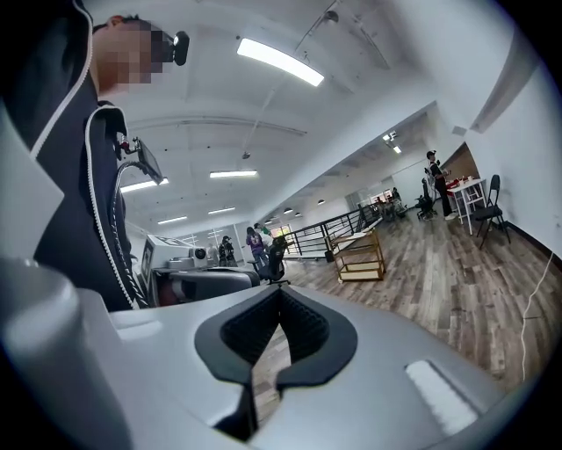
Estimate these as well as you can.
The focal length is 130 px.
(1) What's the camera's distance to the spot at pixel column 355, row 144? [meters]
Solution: 2.279 m.
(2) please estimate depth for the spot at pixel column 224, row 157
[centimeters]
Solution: 350.2 cm.
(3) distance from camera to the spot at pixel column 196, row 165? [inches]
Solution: 131.4 in.
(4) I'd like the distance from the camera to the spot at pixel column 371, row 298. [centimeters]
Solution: 121.8 cm.
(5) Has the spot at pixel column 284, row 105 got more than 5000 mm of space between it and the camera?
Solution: No.
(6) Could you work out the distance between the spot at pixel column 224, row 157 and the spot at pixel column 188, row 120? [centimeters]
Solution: 176.7 cm.
